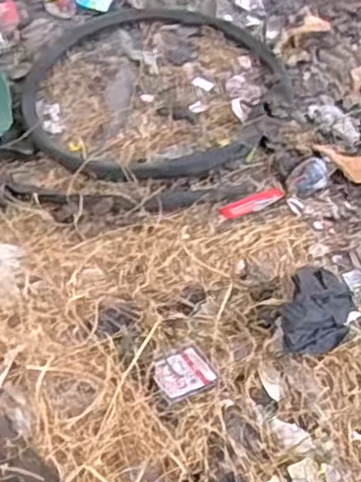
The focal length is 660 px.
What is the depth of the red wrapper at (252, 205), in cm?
117.6
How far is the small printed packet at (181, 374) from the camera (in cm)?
91.7
